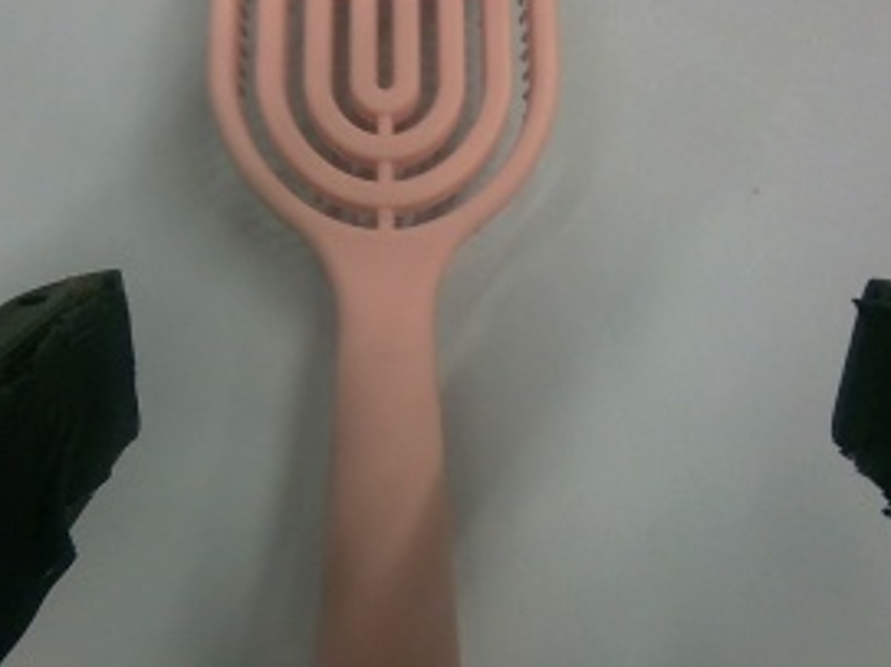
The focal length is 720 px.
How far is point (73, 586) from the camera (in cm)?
15.7
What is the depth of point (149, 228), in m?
0.174
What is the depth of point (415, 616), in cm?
12.8
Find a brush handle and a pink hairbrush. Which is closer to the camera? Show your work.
Brush handle: pixel (389, 589), depth ≈ 12.9 cm
Pink hairbrush: pixel (386, 50), depth ≈ 15.6 cm
Comparison: 12.9 < 15.6
Closer to the camera: brush handle
